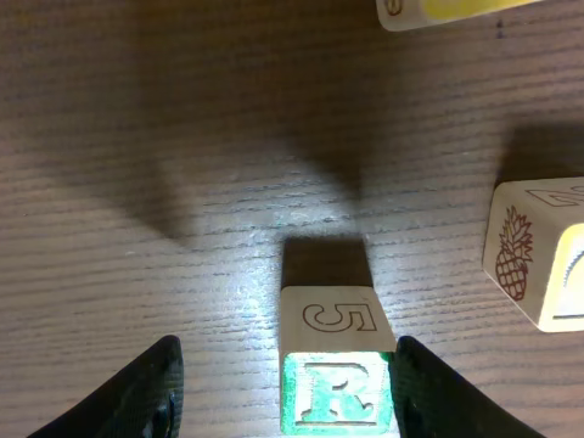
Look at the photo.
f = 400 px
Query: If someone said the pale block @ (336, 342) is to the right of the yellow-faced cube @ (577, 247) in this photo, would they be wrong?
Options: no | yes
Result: yes
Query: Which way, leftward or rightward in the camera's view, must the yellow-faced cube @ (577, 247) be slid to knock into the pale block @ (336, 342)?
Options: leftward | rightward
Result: leftward
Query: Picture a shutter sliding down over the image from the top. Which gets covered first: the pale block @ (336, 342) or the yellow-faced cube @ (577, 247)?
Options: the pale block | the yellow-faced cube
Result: the yellow-faced cube
